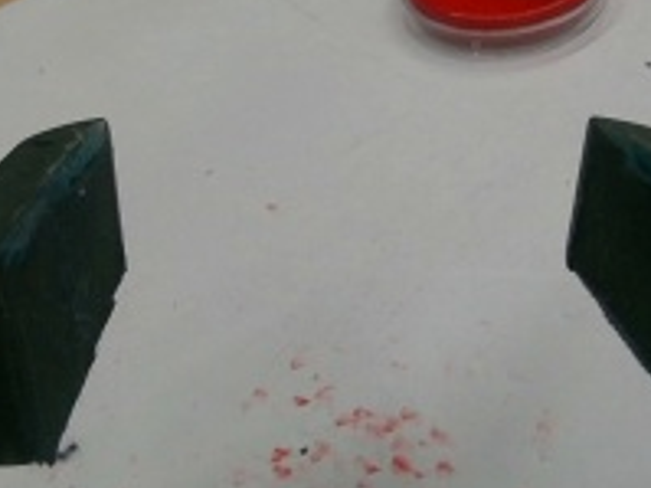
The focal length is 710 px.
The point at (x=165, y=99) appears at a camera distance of 28.8 centimeters.
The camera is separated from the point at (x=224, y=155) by 25.9 centimeters.
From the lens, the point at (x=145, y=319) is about 21.7 centimeters away.
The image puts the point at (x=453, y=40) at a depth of 27.6 centimeters.
